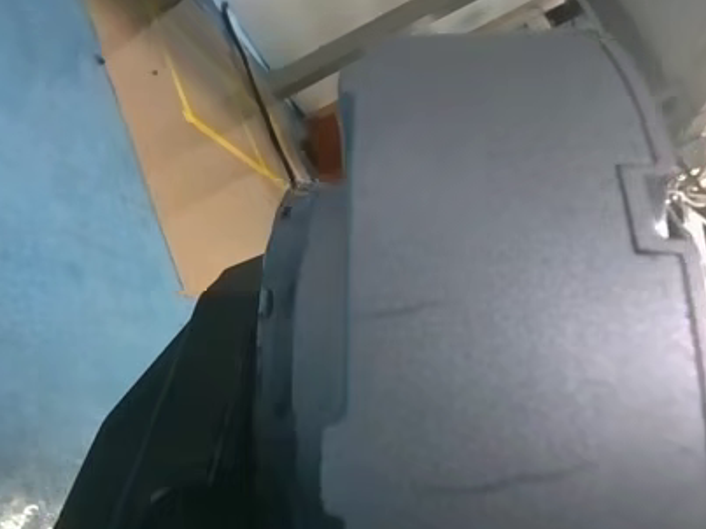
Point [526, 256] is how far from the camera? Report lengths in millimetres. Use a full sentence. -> The distance from the camera to point [526, 256] is 61 millimeters.
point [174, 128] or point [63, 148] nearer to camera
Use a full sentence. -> In this photo, of point [174, 128] and point [63, 148], the one closer to the camera is point [63, 148].
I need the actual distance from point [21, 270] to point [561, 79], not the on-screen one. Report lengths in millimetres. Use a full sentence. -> Point [561, 79] lies at a distance from point [21, 270] of about 231 millimeters.
